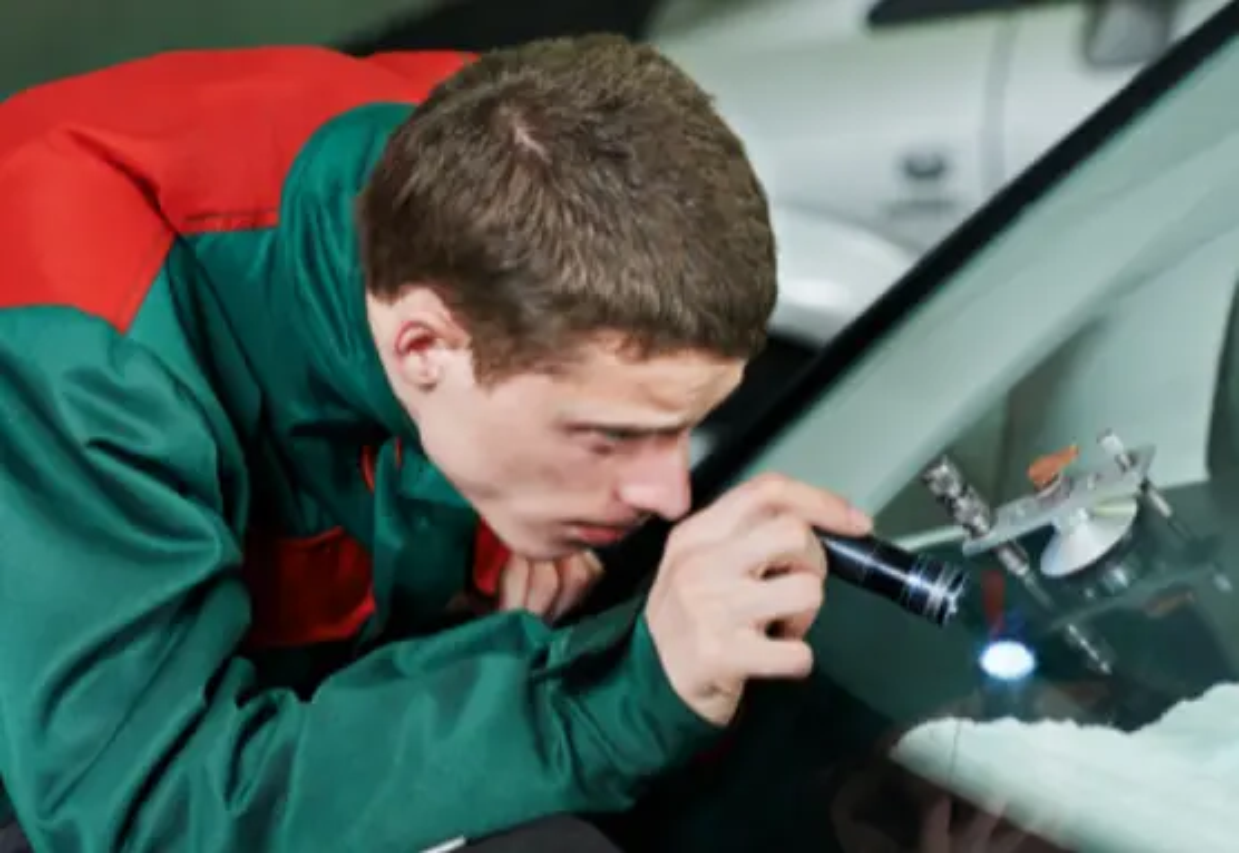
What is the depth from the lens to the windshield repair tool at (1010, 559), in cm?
154.6
